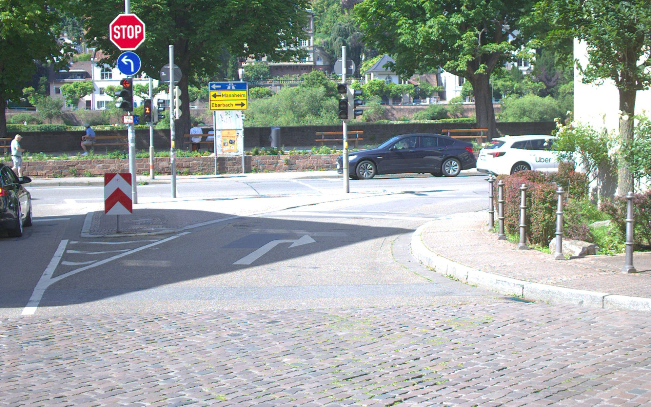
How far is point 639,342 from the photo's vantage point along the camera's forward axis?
933 cm

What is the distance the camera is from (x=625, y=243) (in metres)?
15.1

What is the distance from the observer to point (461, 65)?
50038mm

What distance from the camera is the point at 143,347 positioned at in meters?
9.30

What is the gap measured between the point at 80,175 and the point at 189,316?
32.4m

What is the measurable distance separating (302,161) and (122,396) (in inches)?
1520

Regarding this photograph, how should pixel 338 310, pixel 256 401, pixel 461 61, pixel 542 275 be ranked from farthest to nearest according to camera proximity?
1. pixel 461 61
2. pixel 542 275
3. pixel 338 310
4. pixel 256 401

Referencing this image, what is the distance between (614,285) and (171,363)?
17.6 ft

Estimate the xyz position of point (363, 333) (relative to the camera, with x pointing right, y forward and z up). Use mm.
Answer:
(338, 9806, -1127)

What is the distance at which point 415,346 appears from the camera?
913 cm

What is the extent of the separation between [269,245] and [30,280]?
16.8 ft

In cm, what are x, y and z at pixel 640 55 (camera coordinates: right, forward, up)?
(463, 1695, 208)

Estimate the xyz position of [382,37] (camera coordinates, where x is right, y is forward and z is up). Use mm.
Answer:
(2923, 57352, 7930)

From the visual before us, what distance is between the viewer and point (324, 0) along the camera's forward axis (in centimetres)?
4966

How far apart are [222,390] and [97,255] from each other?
10.2 meters

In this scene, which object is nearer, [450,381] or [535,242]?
[450,381]

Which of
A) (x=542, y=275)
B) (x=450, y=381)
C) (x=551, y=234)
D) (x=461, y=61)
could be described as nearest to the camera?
(x=450, y=381)

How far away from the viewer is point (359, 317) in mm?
10603

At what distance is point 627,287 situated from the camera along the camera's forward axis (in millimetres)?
11715

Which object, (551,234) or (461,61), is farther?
(461,61)

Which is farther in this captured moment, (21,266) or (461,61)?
(461,61)

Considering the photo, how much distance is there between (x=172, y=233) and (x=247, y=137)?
82.7ft

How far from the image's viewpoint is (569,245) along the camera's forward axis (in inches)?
575
